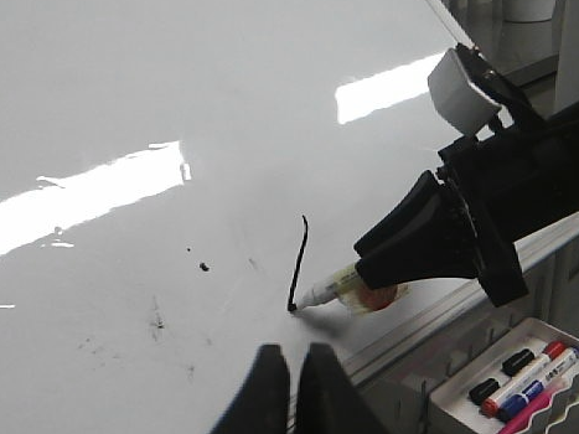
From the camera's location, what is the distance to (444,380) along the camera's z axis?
0.63 metres

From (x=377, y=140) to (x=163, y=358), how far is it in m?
0.28

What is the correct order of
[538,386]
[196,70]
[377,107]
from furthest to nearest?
[538,386], [377,107], [196,70]

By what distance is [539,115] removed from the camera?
334mm

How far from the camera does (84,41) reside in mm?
461

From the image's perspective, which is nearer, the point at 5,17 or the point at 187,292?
the point at 187,292

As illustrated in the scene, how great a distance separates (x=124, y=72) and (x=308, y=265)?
0.659 feet

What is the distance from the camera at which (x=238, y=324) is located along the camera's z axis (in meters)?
0.41

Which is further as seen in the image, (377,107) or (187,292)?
(377,107)

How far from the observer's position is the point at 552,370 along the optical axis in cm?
65.5

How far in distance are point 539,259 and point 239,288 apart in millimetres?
300

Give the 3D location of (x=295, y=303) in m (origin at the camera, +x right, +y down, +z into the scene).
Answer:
(0.004, 0.061, 0.433)

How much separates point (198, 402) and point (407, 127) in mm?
328

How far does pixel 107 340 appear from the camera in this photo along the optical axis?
1.203 ft

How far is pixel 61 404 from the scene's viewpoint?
34.1 cm

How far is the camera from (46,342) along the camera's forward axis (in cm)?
35.3

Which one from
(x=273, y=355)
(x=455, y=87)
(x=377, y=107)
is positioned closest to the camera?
(x=273, y=355)

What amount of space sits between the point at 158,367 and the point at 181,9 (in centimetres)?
30.4

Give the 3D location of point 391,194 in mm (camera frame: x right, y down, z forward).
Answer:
(88, -20, 525)

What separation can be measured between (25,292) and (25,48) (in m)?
0.18

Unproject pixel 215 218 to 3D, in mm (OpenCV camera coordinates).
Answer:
(-53, 1, 439)

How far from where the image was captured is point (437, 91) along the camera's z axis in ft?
1.05

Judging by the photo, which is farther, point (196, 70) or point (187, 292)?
point (196, 70)
